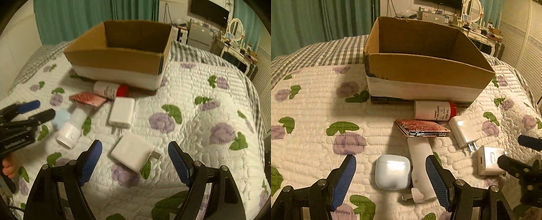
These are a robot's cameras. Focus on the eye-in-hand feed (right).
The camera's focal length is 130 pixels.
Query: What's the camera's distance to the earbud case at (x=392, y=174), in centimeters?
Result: ~15.0 cm.
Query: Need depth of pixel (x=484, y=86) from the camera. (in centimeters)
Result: ~21.2 cm.
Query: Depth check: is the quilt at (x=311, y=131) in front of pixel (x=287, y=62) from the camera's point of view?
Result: Yep.
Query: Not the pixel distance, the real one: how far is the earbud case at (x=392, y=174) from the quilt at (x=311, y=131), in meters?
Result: ~0.151 m.
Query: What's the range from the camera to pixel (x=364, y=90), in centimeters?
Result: ~25.0 cm.
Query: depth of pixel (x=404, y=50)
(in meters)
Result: ~0.338 m.
